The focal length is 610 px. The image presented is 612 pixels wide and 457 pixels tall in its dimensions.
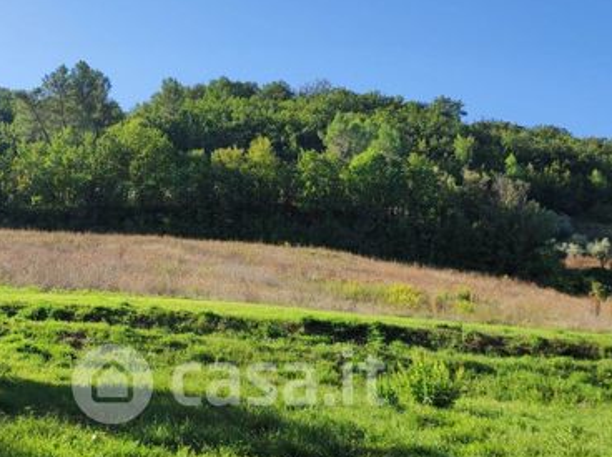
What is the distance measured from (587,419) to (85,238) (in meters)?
29.6

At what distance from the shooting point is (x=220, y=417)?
768cm

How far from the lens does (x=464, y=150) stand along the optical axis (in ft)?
270

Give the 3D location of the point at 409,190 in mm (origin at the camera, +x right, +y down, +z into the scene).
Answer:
(8468, -3260, 52233)

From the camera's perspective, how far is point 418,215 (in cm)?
5136

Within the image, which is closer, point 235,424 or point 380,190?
point 235,424

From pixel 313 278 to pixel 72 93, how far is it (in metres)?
55.2

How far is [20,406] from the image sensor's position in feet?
23.7

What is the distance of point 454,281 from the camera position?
3195 centimetres

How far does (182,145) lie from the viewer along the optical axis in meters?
70.5

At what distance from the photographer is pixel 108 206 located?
46.4 m

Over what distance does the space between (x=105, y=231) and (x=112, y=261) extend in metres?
19.7

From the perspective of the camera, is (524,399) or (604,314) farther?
(604,314)

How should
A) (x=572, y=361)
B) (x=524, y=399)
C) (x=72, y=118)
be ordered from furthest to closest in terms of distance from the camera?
(x=72, y=118) > (x=572, y=361) > (x=524, y=399)

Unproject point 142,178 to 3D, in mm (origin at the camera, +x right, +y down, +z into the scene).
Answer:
(-13157, -3979, 47844)

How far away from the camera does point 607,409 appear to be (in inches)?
455

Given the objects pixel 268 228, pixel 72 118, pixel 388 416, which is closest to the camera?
pixel 388 416

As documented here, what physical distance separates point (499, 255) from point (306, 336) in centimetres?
3914

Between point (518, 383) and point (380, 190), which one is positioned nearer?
point (518, 383)

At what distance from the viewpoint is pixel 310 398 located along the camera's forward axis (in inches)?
369

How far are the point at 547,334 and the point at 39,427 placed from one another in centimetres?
1280

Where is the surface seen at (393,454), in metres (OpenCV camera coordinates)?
(0.91, 2.43, 7.04)

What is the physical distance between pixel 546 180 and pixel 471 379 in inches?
2969
